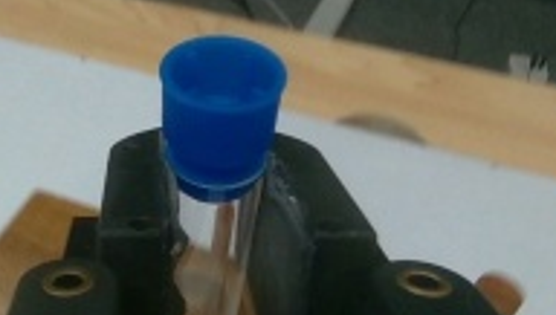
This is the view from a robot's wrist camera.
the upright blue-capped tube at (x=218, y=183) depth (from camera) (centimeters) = 7.6
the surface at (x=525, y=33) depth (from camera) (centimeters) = 157.0
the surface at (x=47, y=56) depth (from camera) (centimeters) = 31.6
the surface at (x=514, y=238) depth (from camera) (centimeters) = 26.2
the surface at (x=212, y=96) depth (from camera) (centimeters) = 7.1
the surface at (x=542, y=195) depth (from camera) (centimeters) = 28.2
